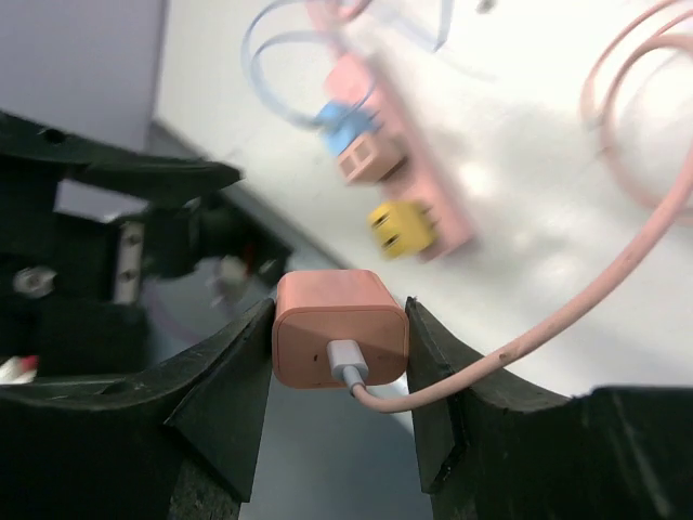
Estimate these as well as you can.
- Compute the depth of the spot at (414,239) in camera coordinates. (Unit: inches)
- 12.4 inches
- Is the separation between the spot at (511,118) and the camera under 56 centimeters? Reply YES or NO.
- YES
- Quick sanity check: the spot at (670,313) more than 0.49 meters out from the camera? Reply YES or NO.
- NO
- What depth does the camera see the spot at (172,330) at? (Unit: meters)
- 0.768 meters
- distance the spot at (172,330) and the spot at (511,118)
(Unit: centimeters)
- 67.8 centimeters
